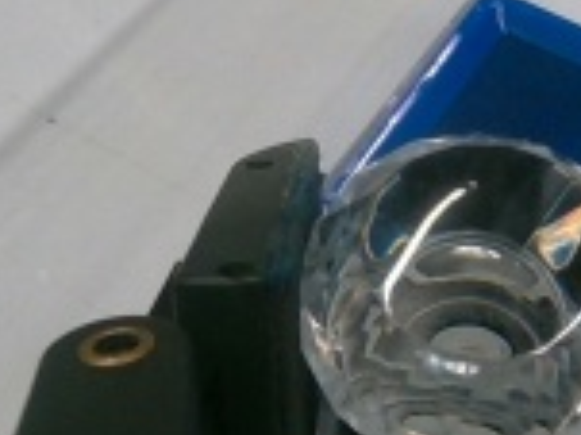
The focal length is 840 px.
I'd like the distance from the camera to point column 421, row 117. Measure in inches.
about 6.4in
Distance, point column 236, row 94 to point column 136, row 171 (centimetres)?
about 2.8cm
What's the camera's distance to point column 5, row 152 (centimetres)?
about 19.4cm
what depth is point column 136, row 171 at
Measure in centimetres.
about 18.7cm
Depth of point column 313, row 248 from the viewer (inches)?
about 3.7in
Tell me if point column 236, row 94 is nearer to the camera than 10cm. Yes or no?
no
